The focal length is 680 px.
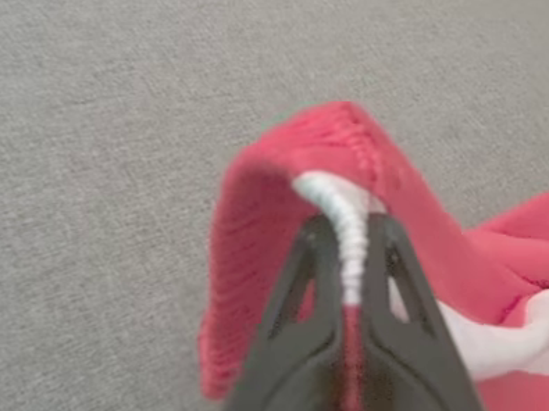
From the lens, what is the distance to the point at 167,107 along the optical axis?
10.60 inches

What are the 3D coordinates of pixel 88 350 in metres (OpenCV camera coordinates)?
(-0.052, 0.041, 0.200)

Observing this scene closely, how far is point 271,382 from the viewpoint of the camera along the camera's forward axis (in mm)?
76

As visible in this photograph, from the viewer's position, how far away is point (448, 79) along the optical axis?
0.37 metres

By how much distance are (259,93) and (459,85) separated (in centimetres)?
13.5

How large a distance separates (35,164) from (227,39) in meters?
0.12

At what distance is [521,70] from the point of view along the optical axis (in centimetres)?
41.8

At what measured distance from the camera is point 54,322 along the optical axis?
0.20 m

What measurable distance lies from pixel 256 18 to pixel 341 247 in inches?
9.99

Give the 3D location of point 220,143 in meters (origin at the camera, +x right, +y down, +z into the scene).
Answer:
(-0.020, -0.024, 0.268)

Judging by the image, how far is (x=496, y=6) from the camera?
1.532 ft

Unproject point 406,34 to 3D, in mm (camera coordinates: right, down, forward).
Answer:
(76, -99, 382)

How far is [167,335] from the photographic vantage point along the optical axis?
212 millimetres

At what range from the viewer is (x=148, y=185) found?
0.24 metres

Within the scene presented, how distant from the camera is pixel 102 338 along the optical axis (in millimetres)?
204
